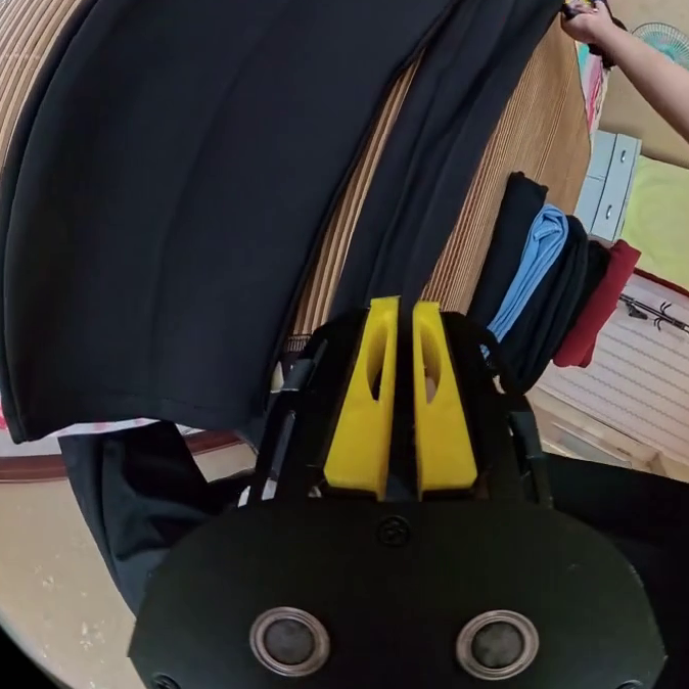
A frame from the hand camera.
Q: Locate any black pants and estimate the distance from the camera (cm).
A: (219,113), 10.8 cm
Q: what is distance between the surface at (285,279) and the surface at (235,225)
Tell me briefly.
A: About 4.4 cm, straight-line.
